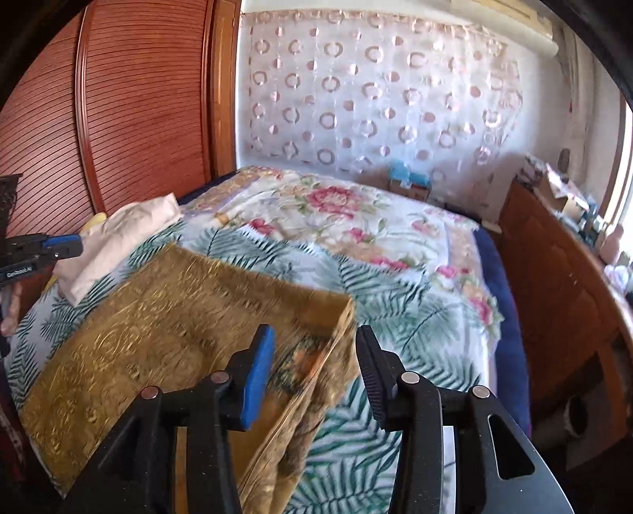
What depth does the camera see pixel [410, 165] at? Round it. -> 168 cm
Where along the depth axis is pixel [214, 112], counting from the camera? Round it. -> 107 cm
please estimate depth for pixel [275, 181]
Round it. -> 124 cm
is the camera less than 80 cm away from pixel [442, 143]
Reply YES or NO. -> NO
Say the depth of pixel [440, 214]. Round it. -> 118 cm
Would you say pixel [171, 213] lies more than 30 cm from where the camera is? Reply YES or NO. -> YES
